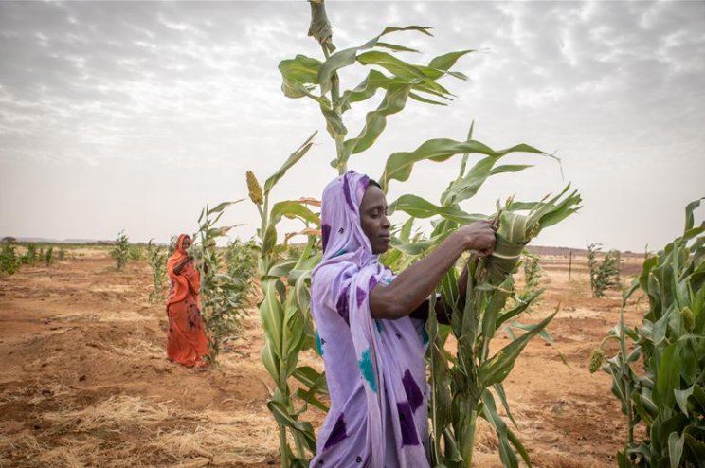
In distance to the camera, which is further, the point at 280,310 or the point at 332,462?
the point at 280,310

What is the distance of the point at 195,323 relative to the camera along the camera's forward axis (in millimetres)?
6305

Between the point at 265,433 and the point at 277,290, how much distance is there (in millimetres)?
2266

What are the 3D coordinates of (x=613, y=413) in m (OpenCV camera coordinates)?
(2.74, 1.88, 4.84)

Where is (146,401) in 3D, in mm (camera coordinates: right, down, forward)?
(-2150, 1744, 4812)

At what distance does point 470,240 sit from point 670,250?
5.28ft

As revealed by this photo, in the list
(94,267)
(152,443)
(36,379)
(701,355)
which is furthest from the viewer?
(94,267)

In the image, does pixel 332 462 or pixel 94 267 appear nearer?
pixel 332 462

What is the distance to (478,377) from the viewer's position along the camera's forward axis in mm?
1562

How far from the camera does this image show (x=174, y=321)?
6.28 m

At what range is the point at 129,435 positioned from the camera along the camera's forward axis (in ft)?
13.1

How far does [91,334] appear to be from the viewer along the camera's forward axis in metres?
7.23

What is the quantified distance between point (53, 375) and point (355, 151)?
560 cm

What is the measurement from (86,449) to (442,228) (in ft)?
11.5

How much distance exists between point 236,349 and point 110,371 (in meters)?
2.04

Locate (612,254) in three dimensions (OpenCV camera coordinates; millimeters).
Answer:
(8293, 650, 14711)

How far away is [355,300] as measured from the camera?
1.32 metres

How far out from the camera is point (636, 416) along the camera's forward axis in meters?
2.23

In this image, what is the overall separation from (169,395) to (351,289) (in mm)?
4550

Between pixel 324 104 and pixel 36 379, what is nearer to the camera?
pixel 324 104

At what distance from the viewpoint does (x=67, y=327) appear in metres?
9.01

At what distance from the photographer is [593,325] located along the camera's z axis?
9.83 meters

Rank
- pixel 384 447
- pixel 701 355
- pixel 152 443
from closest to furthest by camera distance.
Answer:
pixel 384 447 → pixel 701 355 → pixel 152 443
